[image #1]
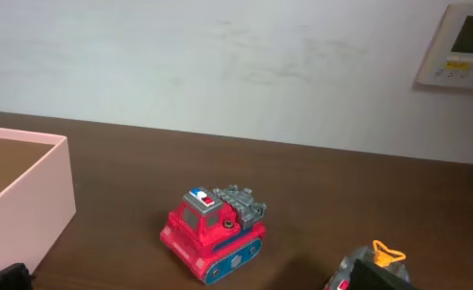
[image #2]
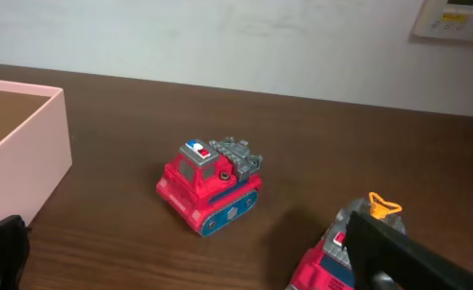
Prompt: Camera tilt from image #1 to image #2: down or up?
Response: Down

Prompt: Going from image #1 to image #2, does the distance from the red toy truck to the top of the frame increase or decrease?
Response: Decrease

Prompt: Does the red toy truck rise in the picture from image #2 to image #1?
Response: No

